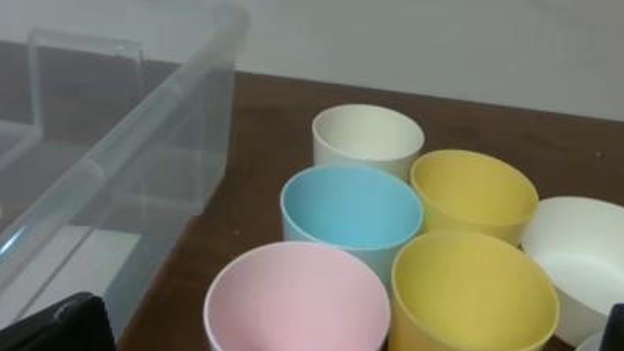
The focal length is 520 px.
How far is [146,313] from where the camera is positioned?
1.020ft

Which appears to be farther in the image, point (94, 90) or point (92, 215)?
point (94, 90)

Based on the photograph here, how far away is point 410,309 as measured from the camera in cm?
26.1

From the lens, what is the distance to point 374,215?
0.31 m

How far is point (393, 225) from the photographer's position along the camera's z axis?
296 mm

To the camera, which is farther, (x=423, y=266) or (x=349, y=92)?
(x=349, y=92)

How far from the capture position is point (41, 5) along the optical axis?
0.41m

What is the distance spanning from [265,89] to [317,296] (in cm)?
37.1

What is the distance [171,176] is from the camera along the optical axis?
1.041 feet

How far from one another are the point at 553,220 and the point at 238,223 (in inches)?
8.95

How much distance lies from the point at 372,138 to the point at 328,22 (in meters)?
0.24

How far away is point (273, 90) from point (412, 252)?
372 mm

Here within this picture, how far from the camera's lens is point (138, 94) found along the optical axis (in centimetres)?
42.5

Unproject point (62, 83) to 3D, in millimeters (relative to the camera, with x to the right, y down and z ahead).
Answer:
(-206, -77, 437)

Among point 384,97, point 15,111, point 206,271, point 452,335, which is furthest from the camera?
point 384,97

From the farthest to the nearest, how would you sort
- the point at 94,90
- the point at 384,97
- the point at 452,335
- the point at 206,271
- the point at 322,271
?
the point at 384,97 > the point at 94,90 > the point at 206,271 > the point at 452,335 > the point at 322,271

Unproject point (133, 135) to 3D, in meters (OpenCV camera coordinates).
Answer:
(-0.077, -0.018, 0.228)

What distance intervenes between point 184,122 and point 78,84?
0.18 meters

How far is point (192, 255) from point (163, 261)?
1.8 centimetres

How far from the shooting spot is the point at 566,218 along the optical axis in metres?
0.36

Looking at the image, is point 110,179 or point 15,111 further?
point 15,111

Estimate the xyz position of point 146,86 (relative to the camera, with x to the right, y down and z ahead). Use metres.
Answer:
(-0.132, -0.072, 0.420)

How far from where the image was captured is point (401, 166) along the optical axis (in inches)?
12.57
